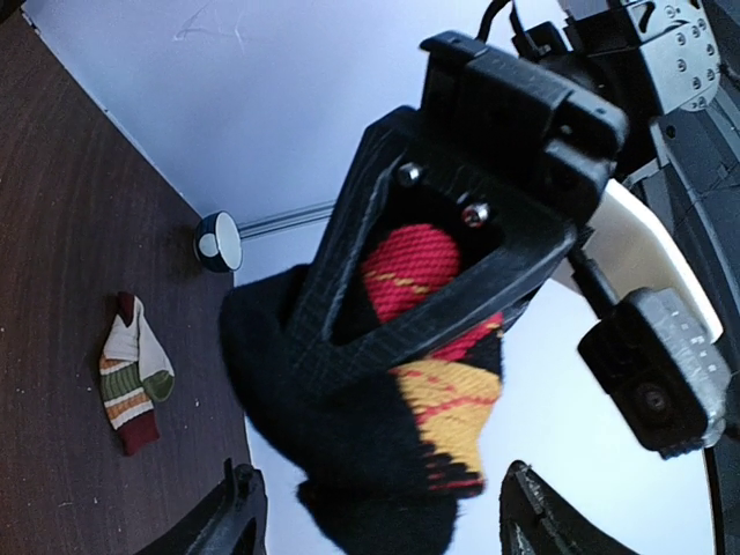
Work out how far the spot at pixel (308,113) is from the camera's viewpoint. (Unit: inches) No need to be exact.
The z-distance from the camera to the spot at pixel (308,113) is 24 inches.
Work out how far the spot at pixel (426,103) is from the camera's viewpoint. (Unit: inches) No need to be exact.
The z-distance from the camera to the spot at pixel (426,103) is 4 inches.
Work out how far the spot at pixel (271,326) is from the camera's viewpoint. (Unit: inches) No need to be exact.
The z-distance from the camera to the spot at pixel (271,326) is 3 inches.
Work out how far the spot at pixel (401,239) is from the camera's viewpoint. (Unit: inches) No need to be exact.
The z-distance from the camera to the spot at pixel (401,239) is 4 inches.
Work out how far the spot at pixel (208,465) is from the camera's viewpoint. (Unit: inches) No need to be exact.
The z-distance from the camera to the spot at pixel (208,465) is 21 inches.
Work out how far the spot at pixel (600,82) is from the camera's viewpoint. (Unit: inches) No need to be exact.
The z-distance from the camera to the spot at pixel (600,82) is 6 inches.
